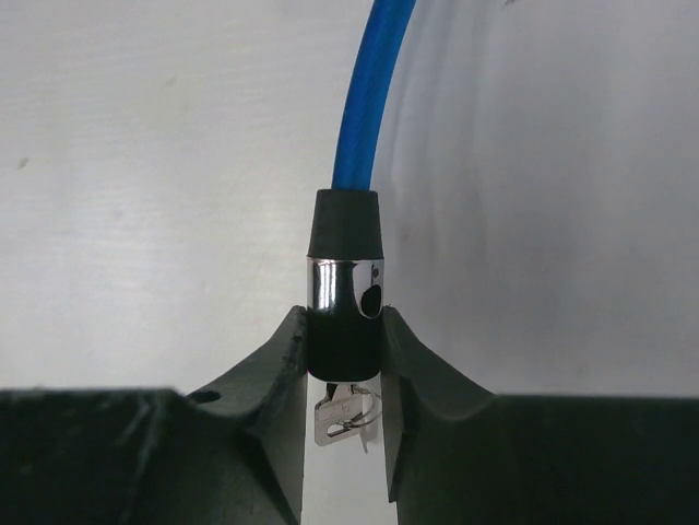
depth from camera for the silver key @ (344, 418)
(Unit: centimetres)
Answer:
14.0 centimetres
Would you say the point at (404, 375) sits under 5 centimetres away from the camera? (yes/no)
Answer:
No
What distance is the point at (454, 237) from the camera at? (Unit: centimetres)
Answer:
16.2 centimetres
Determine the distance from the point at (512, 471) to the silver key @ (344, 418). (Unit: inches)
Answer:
4.3 inches
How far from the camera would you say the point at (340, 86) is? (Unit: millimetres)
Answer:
162 millimetres
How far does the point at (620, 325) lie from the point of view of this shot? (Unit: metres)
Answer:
0.155 metres
